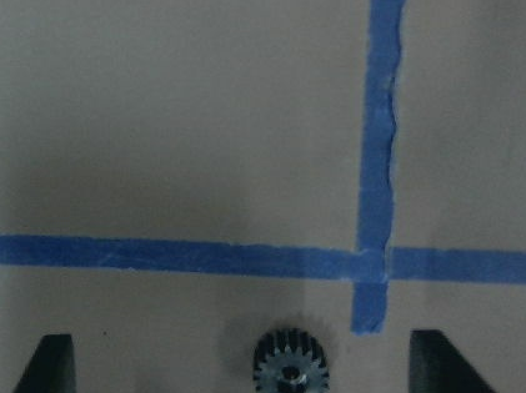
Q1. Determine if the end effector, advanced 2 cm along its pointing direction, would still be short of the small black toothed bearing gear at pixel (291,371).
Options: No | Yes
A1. No

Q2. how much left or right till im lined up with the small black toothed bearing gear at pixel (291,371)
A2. Right: 1.6 cm

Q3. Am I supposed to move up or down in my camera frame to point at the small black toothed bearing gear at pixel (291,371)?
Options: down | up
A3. down

